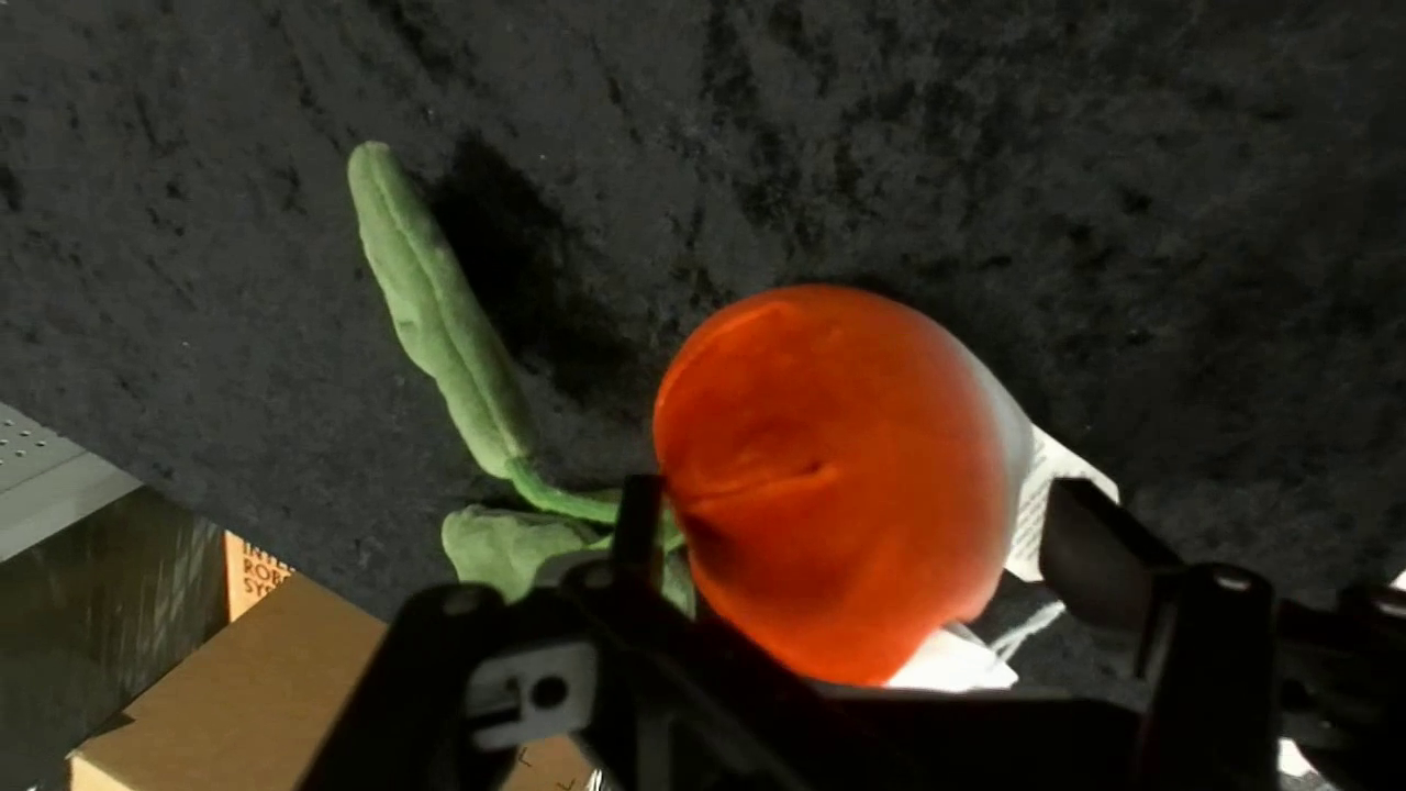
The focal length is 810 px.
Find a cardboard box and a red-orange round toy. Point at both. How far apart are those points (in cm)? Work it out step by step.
Cardboard box: at (243, 704), depth ~ 65.8 cm
Red-orange round toy: at (824, 439), depth ~ 14.4 cm
Gap in the image plane ~ 46.7 cm
Depth gap = 65.8 - 14.4 = 51.4 cm
Total distance = sqrt(gap in the image plane**2 + depth gap**2) = sqrt(46.7**2 + 51.4**2) = 69.4 cm
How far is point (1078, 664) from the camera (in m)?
0.22
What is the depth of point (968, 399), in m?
0.15
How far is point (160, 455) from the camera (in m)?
0.30
